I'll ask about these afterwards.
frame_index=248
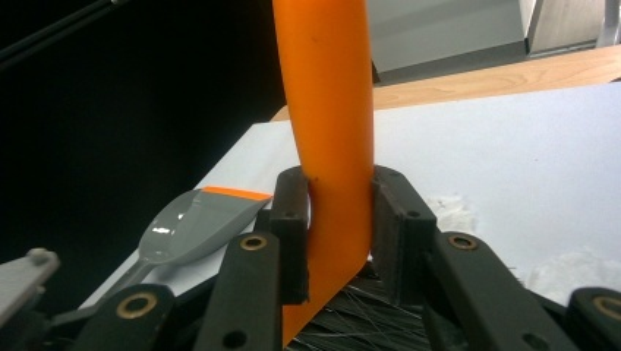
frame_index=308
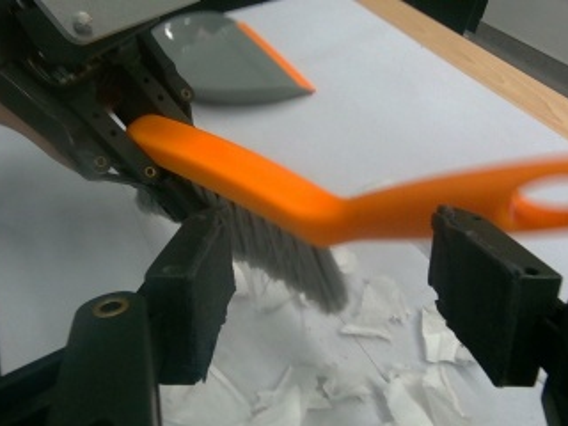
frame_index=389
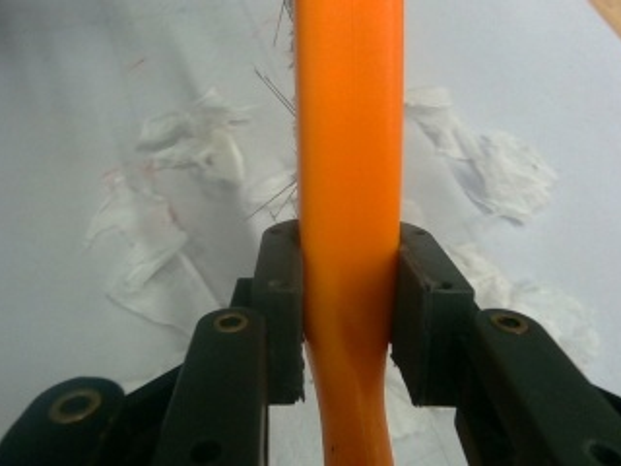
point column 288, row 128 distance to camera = 26 cm
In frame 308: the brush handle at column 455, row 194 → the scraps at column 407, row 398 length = 15 cm
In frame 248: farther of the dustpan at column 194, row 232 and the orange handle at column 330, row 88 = the dustpan
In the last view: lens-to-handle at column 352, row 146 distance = 9 cm
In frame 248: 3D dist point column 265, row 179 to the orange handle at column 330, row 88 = 38 cm
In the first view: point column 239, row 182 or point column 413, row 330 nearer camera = point column 413, row 330
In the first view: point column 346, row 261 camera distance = 10 cm
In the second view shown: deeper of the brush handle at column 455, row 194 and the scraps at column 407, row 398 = the scraps
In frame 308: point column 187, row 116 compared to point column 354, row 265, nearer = point column 187, row 116
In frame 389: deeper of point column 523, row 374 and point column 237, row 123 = point column 237, row 123
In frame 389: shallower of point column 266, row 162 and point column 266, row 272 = point column 266, row 272
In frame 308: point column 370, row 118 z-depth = 39 cm
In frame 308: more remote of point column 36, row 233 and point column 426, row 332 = point column 36, row 233
